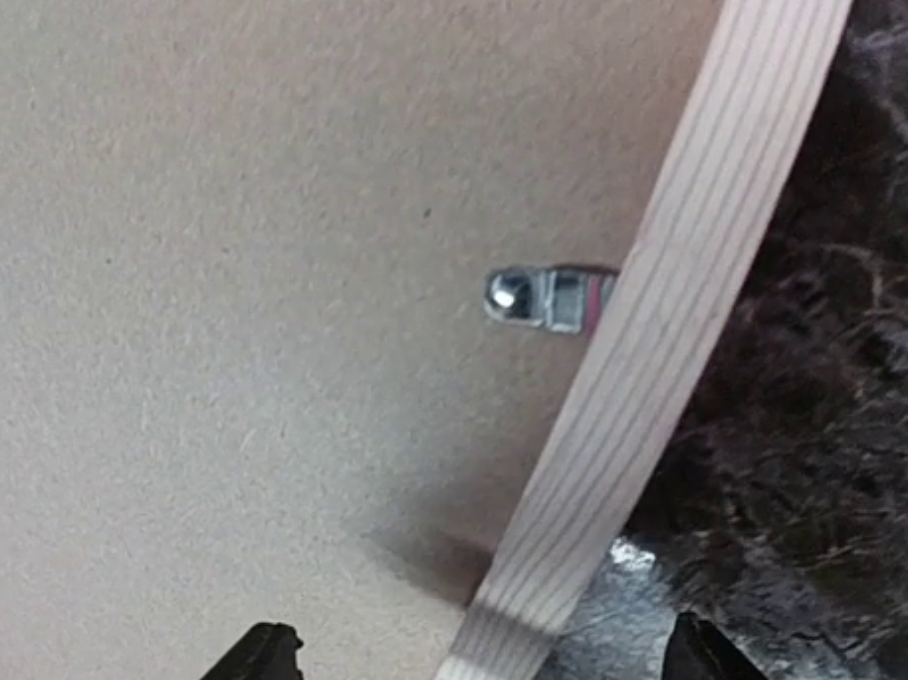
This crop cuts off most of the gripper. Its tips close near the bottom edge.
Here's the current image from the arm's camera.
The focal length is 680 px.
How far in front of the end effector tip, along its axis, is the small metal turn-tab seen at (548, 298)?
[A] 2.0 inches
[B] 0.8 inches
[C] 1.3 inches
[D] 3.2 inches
C
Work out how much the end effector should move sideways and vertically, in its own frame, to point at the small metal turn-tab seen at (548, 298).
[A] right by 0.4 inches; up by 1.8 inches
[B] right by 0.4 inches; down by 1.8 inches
A
